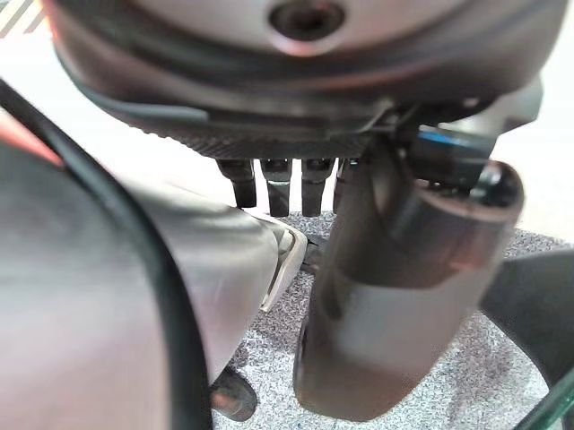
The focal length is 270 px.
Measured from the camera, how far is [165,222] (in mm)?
72

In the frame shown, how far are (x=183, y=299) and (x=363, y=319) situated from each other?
0.044 m

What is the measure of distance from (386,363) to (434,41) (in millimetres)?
76

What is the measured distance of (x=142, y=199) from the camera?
0.068 meters

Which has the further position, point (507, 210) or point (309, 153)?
point (309, 153)

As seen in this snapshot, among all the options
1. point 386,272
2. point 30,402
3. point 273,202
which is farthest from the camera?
point 273,202

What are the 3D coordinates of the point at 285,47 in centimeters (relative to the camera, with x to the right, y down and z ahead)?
(-0.3, -3.1, 4.6)

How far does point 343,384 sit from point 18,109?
0.397 ft

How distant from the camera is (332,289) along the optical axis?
76mm

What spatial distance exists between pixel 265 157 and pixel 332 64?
0.046 m

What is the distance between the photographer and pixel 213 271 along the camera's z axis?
10.4 cm

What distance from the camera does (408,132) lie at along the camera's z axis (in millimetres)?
55

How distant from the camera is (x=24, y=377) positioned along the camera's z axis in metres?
0.036

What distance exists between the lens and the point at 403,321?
6.7 cm

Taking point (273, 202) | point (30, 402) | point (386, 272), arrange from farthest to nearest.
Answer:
point (273, 202), point (386, 272), point (30, 402)

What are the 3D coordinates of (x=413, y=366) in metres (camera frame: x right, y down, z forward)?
(0.031, 0.040, 0.078)

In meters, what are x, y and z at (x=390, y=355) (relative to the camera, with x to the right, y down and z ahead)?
(0.024, 0.035, 0.076)

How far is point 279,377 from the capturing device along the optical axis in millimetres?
527

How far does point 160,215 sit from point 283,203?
0.380 ft

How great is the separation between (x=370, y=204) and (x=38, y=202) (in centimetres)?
6.0

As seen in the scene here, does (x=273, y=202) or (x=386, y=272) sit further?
(x=273, y=202)

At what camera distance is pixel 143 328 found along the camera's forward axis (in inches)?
1.94

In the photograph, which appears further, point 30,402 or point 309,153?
point 309,153
